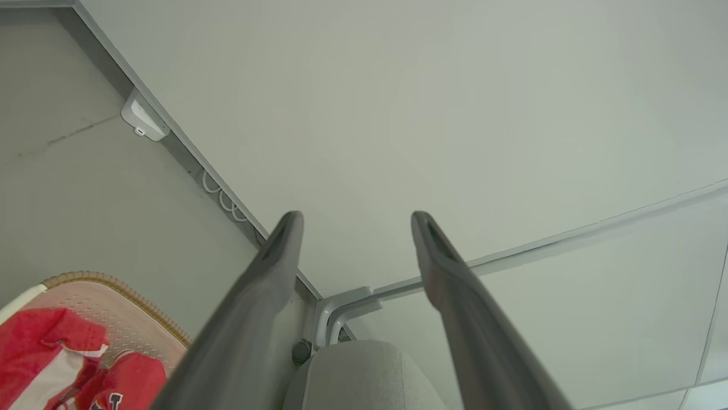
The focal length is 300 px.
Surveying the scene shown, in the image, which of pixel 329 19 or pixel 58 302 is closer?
pixel 58 302

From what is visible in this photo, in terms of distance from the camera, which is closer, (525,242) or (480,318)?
(480,318)

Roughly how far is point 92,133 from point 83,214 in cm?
16.6

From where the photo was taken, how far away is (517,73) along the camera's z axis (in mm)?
559

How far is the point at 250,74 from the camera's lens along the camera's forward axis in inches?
22.53

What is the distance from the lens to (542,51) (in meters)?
0.535

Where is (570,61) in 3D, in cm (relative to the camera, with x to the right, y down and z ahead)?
(39.2, -27.2, 54.3)

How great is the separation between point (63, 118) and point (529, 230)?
1.030 metres

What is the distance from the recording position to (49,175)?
449 mm

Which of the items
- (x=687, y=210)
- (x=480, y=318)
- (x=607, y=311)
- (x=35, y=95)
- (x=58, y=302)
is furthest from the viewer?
(x=607, y=311)

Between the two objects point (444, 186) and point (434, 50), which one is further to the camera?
point (444, 186)

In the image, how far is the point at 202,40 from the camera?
0.539 meters

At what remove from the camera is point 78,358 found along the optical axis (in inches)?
13.78

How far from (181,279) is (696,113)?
1.141 metres

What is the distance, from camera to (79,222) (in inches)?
18.48

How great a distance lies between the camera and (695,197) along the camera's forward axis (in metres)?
0.702

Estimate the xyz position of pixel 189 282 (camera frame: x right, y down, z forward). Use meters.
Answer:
(-0.367, 0.163, 0.622)

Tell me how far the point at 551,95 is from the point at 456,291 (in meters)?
0.666

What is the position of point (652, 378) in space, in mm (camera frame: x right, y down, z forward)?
(1252, 754, 1220)

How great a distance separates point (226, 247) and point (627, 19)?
97.0 cm

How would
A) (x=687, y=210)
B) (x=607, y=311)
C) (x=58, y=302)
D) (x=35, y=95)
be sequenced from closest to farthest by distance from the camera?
(x=58, y=302) < (x=35, y=95) < (x=687, y=210) < (x=607, y=311)

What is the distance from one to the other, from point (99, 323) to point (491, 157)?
0.743m

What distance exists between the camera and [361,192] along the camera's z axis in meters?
0.722
